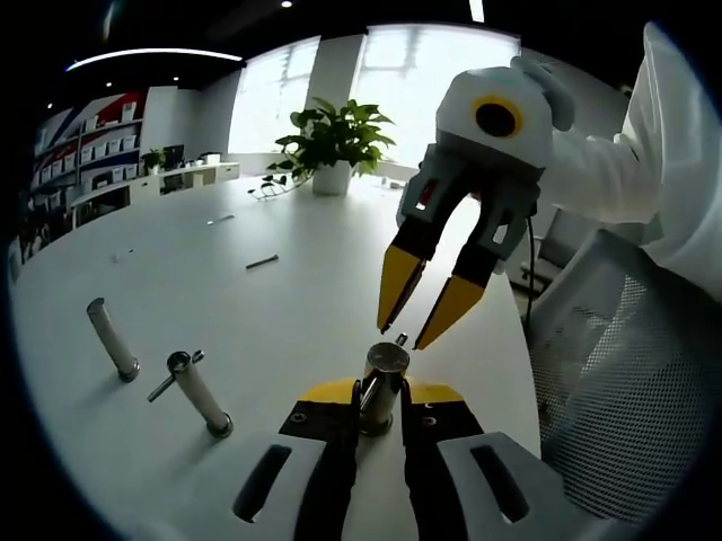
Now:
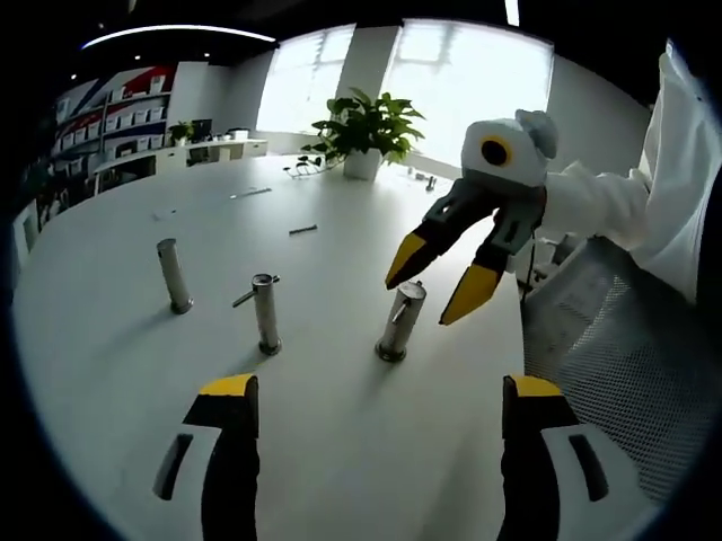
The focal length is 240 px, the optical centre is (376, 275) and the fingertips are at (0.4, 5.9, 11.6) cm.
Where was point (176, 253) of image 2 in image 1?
[108, 315]
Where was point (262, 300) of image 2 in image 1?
[187, 385]
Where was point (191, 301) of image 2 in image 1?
[136, 366]
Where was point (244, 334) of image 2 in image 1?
[188, 414]
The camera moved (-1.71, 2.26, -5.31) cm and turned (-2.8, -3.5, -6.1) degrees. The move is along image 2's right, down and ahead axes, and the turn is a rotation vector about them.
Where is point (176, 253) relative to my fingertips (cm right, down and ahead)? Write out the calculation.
In image 1: (108, 315)
Lens distortion: too large to triangulate
Estimated depth ≈ 14.5 cm
Right of the camera ≈ -16.3 cm
Down from the camera ≈ -1.8 cm
Offset = (right, down, depth) - fingertips = (-16.3, -1.8, 14.5) - (0.4, 5.9, 11.6) = (-16.7, -7.7, 2.9) cm
Between the fingers? no
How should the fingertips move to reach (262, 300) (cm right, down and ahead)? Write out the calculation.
In image 1: (187, 385)
Lens distortion: too large to triangulate
Estimated depth ≈ 13.6 cm
Right of the camera ≈ -7.1 cm
Down from the camera ≈ 1.5 cm
Offset = (right, down, depth) - fingertips = (-7.1, 1.5, 13.6) - (0.4, 5.9, 11.6) = (-7.5, -4.4, 2.0) cm
Between the fingers? no
